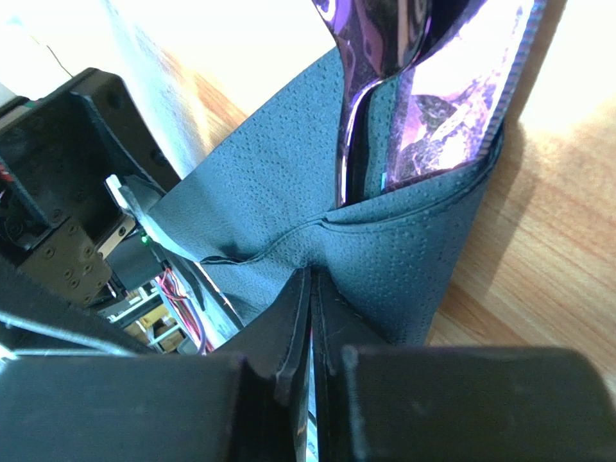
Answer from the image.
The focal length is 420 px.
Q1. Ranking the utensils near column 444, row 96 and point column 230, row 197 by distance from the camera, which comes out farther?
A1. point column 230, row 197

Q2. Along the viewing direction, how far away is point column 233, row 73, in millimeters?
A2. 123

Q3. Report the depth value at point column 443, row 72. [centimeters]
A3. 6.3

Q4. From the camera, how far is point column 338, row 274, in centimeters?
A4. 11.5

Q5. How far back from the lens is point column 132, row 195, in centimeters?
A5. 20.7

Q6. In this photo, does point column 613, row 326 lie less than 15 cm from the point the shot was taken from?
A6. Yes

